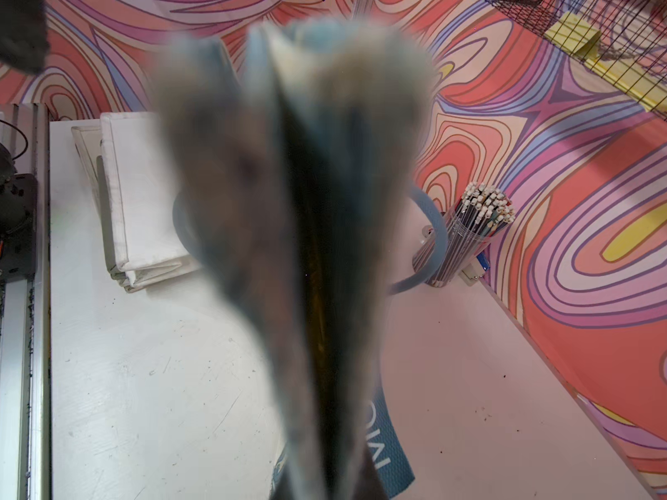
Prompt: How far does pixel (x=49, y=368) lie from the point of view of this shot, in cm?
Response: 34.7 cm

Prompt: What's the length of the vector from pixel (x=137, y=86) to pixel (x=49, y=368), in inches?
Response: 22.8 in

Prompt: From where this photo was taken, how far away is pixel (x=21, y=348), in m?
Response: 0.347 m

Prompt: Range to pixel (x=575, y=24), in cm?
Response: 28.9 cm

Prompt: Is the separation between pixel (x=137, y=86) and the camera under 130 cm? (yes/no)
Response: yes

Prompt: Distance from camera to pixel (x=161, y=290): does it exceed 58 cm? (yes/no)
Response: no

